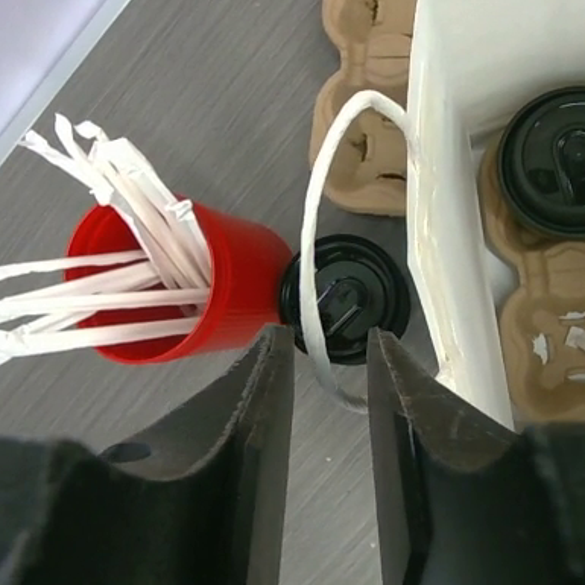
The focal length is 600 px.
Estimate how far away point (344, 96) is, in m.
0.431
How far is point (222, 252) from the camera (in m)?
0.354
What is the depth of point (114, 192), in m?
0.340
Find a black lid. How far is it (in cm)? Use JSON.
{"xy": [578, 161], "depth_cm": 32.6}
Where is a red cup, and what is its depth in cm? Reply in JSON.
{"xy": [251, 257], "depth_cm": 39.6}
